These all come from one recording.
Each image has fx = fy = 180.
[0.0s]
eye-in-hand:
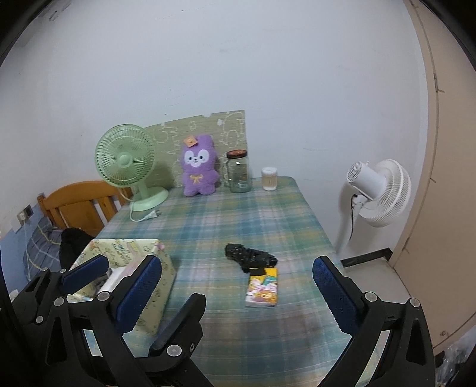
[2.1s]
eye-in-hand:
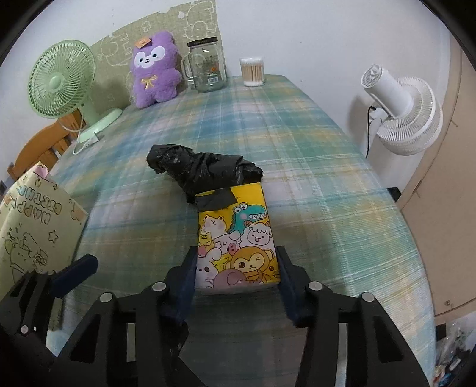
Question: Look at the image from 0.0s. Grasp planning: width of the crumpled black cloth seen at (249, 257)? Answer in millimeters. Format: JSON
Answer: {"answer_mm": 51}

